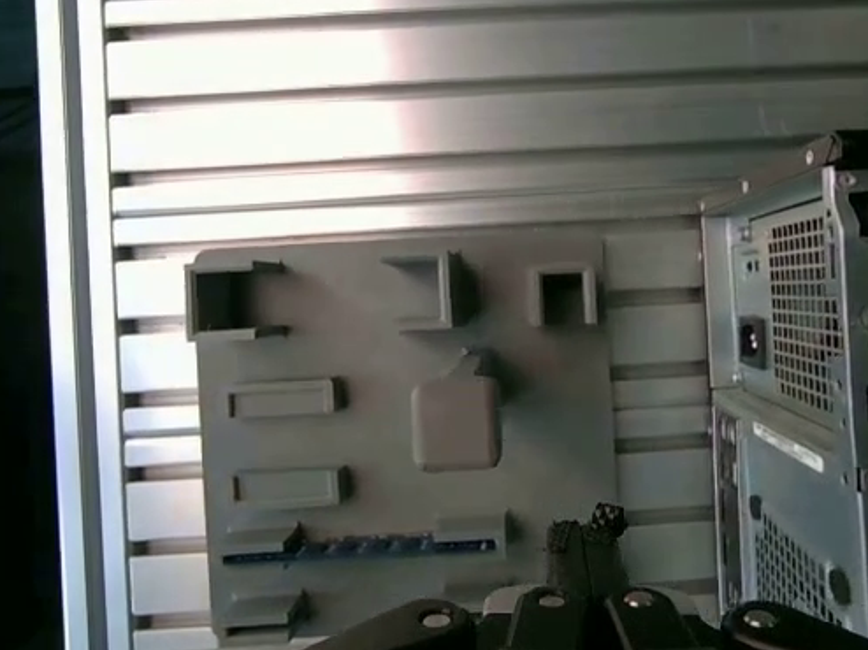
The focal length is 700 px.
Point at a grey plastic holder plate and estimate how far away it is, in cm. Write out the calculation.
Location: (303, 406)
Opposite edges: (205, 446), (612, 420)
Size in the image = √((612 − 205)² + (446 − 420)²) = 408 px
True size ≈ 21.6 cm
Depth = focal length × true size / size in the image = 700 × 21.6 / 408 = 37.1 cm
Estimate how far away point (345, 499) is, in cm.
36.6
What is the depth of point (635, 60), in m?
0.38
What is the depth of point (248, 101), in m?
0.38
